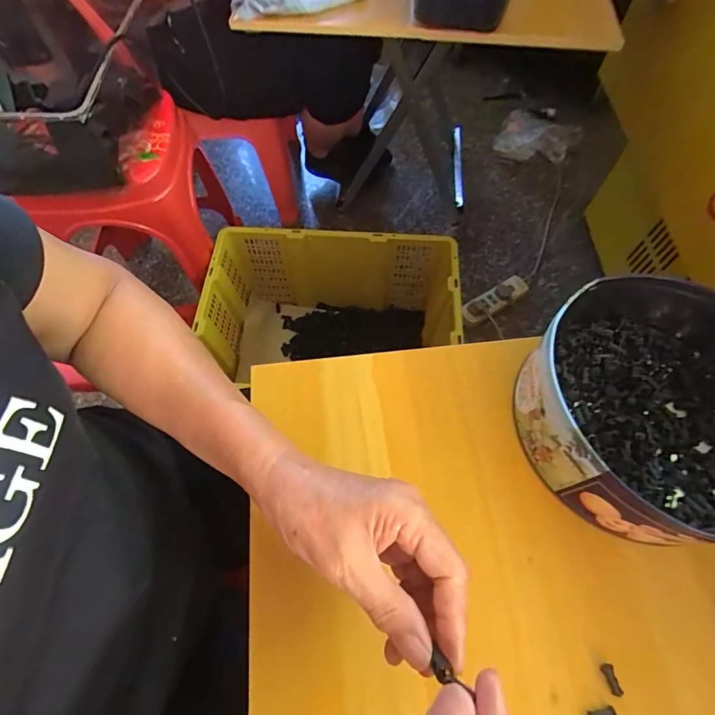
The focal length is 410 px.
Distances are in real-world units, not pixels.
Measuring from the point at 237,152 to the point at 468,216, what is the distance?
69.5cm

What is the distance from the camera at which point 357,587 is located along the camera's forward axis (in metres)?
0.212

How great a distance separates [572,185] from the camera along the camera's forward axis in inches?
43.87

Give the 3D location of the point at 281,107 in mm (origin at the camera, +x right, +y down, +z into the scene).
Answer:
(-151, -495, 814)

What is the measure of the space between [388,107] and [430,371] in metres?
1.127

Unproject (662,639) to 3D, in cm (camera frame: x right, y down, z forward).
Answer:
(20.6, 19.1, 27.8)

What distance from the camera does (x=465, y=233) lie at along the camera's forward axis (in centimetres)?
112.0

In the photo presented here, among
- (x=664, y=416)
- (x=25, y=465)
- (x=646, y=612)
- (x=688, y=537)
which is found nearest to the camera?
(x=25, y=465)

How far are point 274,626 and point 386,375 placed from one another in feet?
0.686

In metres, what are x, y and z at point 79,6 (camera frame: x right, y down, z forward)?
(-0.484, -0.611, 0.713)

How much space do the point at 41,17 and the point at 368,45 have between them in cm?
121.2

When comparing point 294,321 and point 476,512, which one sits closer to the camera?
point 476,512

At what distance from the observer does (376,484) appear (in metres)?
0.235

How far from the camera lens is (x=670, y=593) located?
29.1 cm

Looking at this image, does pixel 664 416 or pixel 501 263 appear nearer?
pixel 664 416

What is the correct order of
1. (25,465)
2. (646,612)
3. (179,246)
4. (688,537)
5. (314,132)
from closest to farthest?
(25,465) → (688,537) → (646,612) → (179,246) → (314,132)

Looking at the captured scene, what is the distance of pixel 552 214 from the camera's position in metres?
1.104

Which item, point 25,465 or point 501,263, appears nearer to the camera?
point 25,465

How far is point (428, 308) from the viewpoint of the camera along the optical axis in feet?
3.213

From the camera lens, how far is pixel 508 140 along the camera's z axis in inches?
45.87

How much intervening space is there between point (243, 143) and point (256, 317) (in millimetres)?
557

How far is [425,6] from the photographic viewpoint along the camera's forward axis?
651 millimetres

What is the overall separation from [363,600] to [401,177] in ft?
3.920
